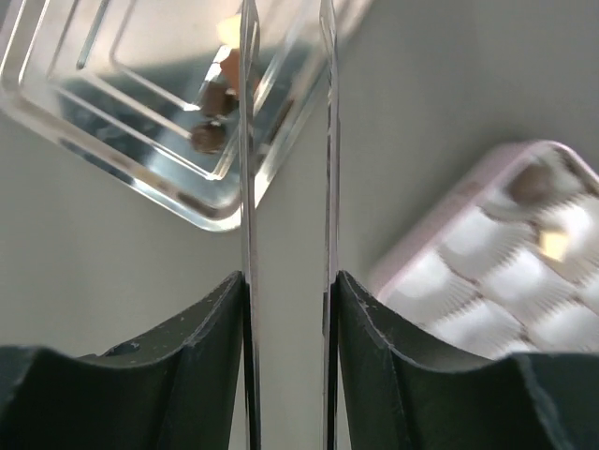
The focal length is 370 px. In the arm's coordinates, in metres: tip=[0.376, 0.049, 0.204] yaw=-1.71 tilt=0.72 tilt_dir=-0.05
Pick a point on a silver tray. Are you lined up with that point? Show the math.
Silver tray: at (105, 77)
Where the gripper would land if lowered straight down: (308, 219)
Error right in the picture ~ -0.181 m
Error up in the picture ~ 0.123 m
Picture right, in the arm's axes = (cos(yaw), sin(yaw)) = (cos(-1.71), sin(-1.71)) = (-0.139, -0.990)
Picture up, in the arm's axes = (-sin(yaw), cos(yaw)) = (0.990, -0.139)
Move = error right * picture right + error up * picture up = -0.181 * (-0.139, -0.990) + 0.123 * (0.990, -0.139) = (0.147, 0.162) m
New position = tip + move = (0.376, 0.049) + (0.147, 0.162) = (0.523, 0.211) m
Length of the move = sqrt(0.147**2 + 0.162**2) = 0.219 m
Lined up (within 0.02 m)? 0.219 >= 0.02, so no
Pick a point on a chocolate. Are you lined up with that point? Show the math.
Chocolate: at (209, 135)
Where the gripper would land if lowered straight down: (308, 219)
Error right in the picture ~ -0.085 m
Error up in the picture ~ 0.072 m
Picture right, in the arm's axes = (cos(yaw), sin(yaw)) = (cos(-1.71), sin(-1.71)) = (-0.139, -0.990)
Picture up, in the arm's axes = (-sin(yaw), cos(yaw)) = (0.990, -0.139)
Move = error right * picture right + error up * picture up = -0.085 * (-0.139, -0.990) + 0.072 * (0.990, -0.139) = (0.083, 0.074) m
New position = tip + move = (0.376, 0.049) + (0.083, 0.074) = (0.459, 0.123) m
Length of the move = sqrt(0.083**2 + 0.074**2) = 0.111 m
Lined up (within 0.02 m)? 0.111 >= 0.02, so no
